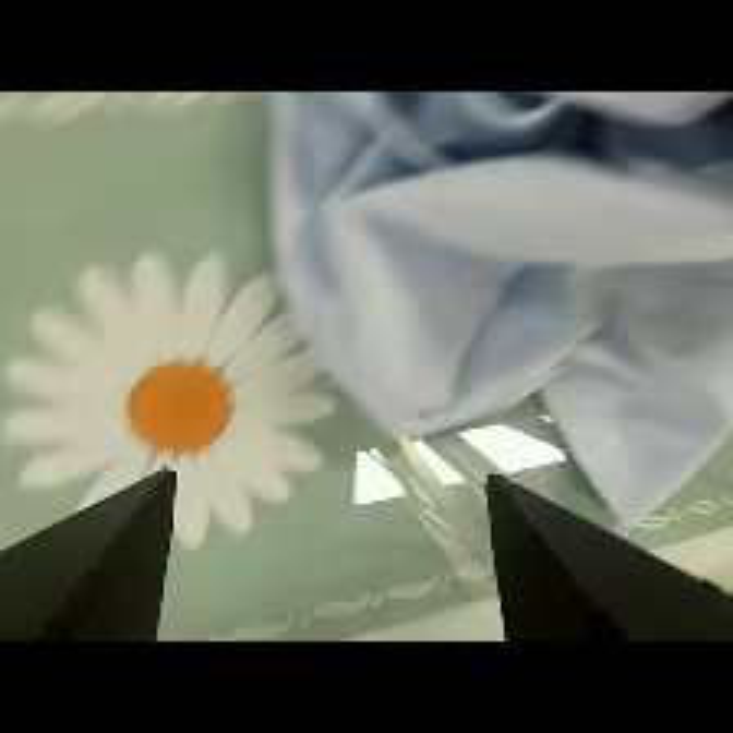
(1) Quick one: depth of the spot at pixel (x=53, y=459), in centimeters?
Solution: 27.6
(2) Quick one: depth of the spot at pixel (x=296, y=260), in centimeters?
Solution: 28.8
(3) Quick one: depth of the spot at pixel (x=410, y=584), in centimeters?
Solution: 36.4
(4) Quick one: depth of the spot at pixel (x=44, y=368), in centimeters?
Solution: 26.5
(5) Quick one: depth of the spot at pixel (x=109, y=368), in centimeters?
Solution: 27.4
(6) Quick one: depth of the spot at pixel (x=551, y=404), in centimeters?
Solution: 35.9
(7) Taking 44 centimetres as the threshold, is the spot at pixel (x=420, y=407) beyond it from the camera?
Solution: no
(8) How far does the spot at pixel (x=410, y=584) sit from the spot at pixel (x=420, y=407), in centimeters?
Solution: 9.2
